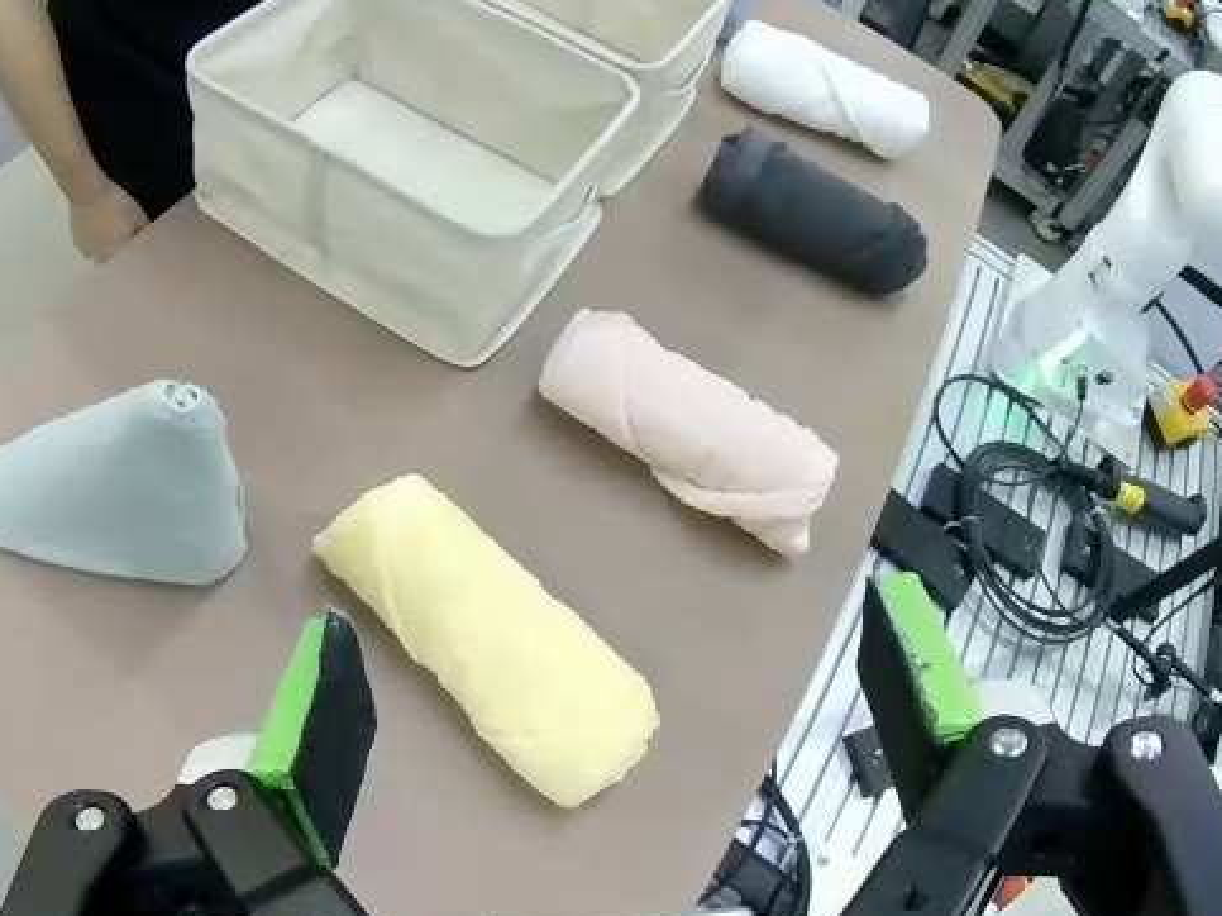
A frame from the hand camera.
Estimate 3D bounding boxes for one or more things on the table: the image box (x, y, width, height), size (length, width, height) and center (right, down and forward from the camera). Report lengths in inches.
- pink rolled towel: [539, 309, 298, 245], [8.4, 2.7, 2.9], [1.9, -0.4, 24.7] in

